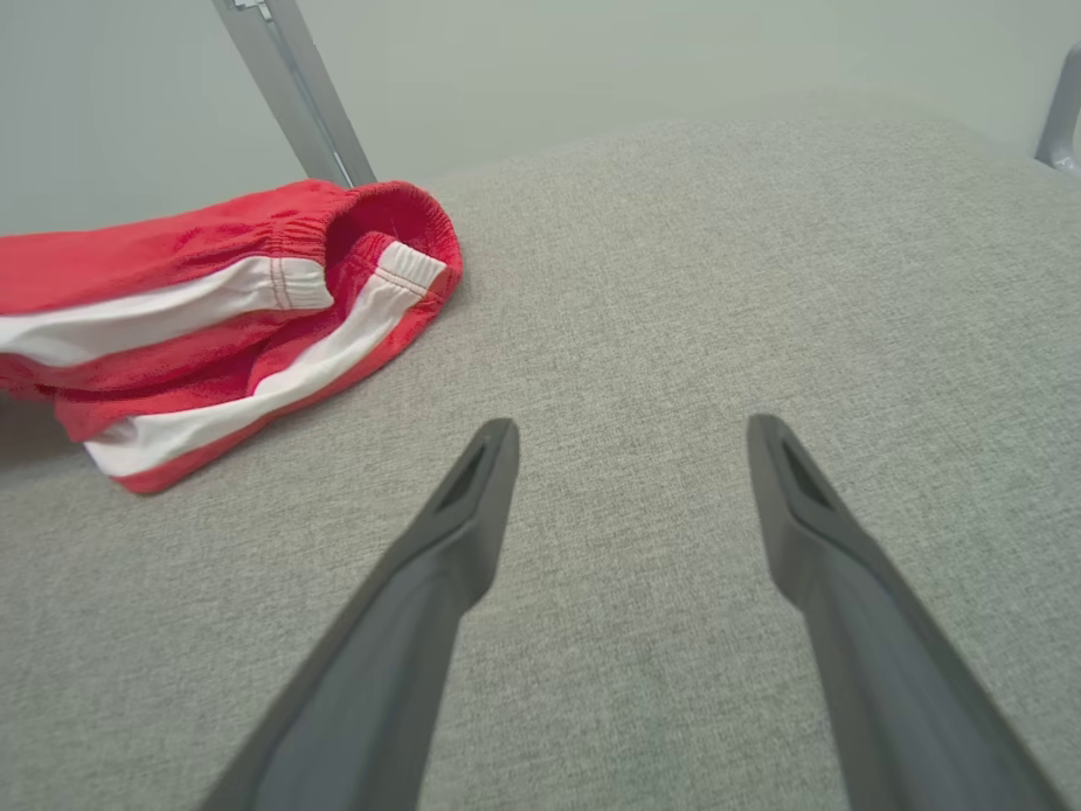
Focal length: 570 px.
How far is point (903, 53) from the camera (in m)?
0.707
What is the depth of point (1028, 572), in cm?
15.8
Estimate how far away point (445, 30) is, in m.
0.583
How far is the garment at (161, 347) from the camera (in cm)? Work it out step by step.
Real size ≈ 10.0 cm
Endpoints: (141, 222), (183, 475)
Size in pixels = sqrt((183 - 141)^2 + (475 - 222)^2) = 256 px
Depth = focal length * real size / size in pixels = 570 * 10.0 / 256 = 22.3 cm
